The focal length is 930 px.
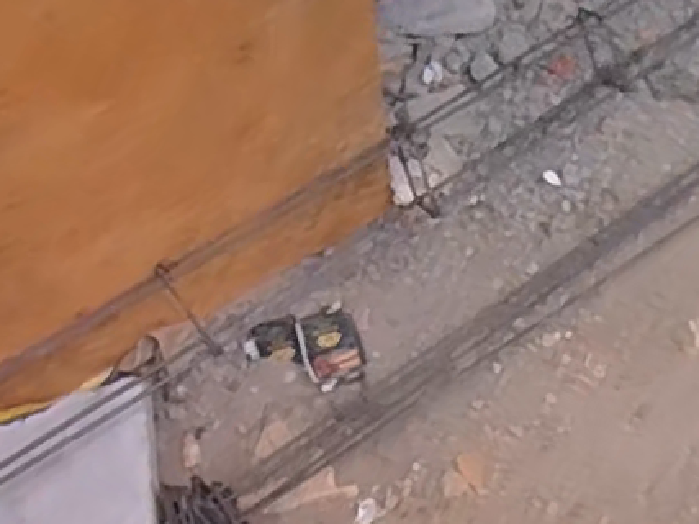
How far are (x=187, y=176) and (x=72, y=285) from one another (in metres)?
0.171

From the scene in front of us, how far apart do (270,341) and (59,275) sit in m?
0.295

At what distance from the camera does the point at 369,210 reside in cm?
121.8

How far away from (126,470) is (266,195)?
35.2 cm

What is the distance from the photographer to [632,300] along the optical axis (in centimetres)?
121.1

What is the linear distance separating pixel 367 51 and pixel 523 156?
33.6 cm

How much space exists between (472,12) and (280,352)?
0.535 m

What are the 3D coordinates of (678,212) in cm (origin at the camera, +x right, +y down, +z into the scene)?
(44.4, -6.6, 124.6)

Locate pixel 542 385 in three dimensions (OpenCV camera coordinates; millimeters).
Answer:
(248, 159, 1176)

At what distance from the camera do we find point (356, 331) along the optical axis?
1190 mm

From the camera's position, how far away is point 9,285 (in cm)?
95.8

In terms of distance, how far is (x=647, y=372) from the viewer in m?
1.188

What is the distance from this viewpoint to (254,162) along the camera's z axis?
1.047 m

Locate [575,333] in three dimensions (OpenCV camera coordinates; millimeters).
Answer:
(294, 94, 1198)

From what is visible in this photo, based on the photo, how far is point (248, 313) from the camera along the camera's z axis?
3.881 ft

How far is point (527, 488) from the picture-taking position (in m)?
1.131

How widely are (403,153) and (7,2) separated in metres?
0.570

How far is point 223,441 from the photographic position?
1.147 meters
